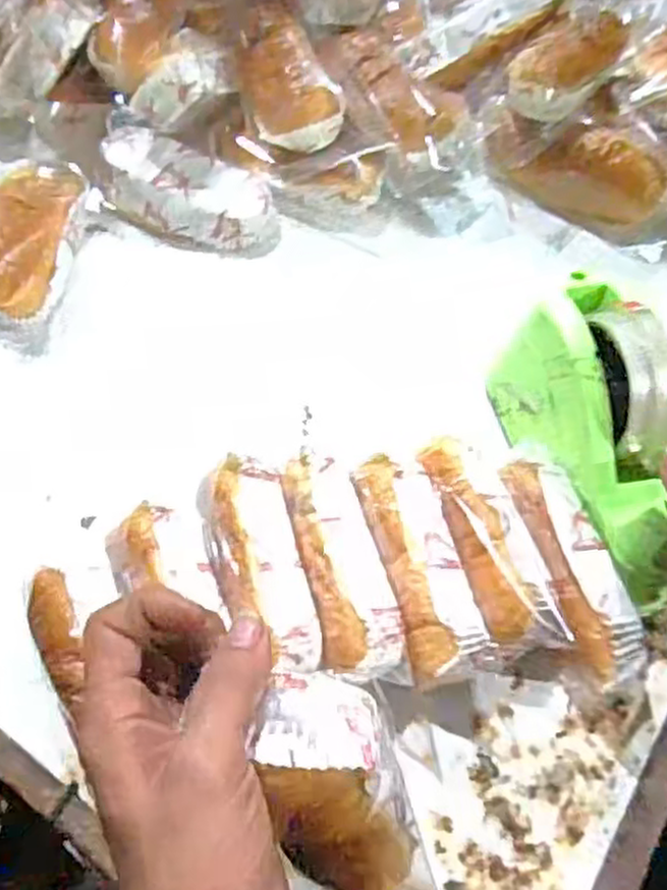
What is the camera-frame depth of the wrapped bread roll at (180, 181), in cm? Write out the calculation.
Opposite edges: (102, 155), (280, 232)
True span parallel to the image plane ≈ 15.1 cm
Apparent span = √((280 - 102)² + (232 - 155)²) = 194 px
Focal length ≈ 760 px
Depth = focal length × true span / apparent span = 760 × 15.1 / 194 = 59.2 cm
